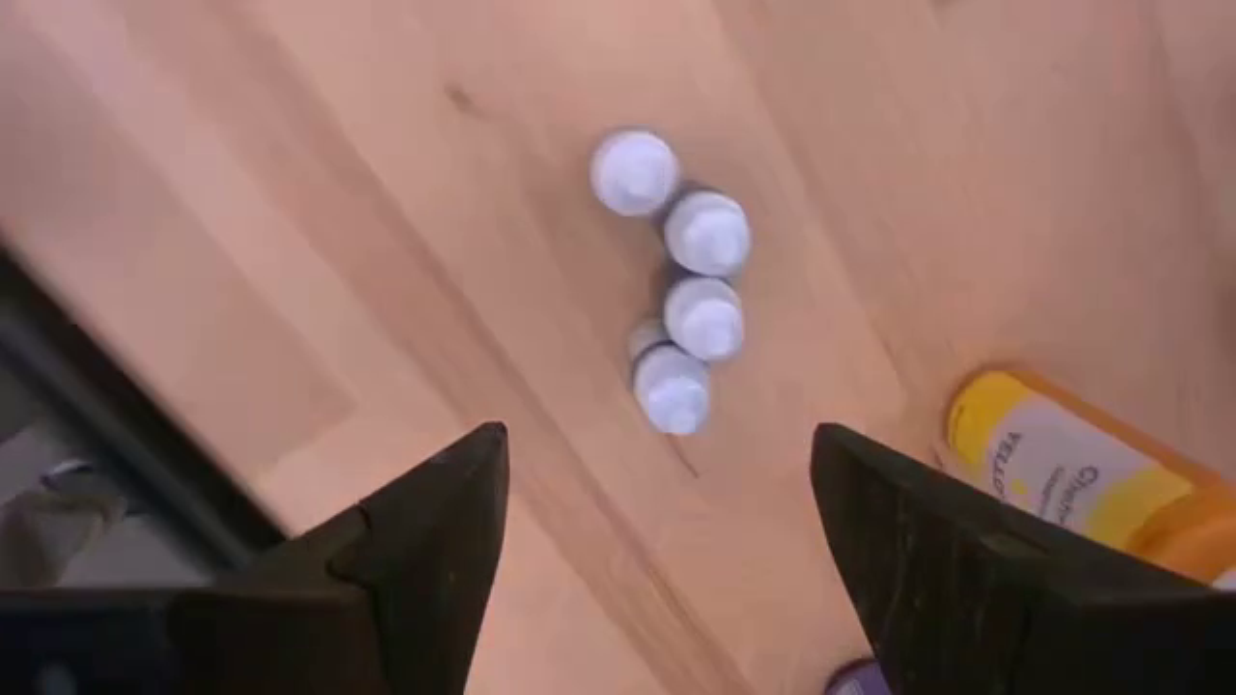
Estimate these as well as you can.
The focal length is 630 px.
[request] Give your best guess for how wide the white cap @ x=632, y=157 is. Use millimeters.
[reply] I'd put it at 18 millimeters.
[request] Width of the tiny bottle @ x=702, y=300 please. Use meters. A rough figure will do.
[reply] 0.02 meters, roughly.
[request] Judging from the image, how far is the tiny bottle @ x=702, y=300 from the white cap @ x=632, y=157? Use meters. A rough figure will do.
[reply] Just about 0.03 meters.
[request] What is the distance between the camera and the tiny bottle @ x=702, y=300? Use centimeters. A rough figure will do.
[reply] Around 13 centimeters.
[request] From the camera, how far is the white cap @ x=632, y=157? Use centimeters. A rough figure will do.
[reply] 13 centimeters.
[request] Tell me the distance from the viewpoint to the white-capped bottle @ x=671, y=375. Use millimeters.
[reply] The camera is 144 millimeters from the white-capped bottle @ x=671, y=375.
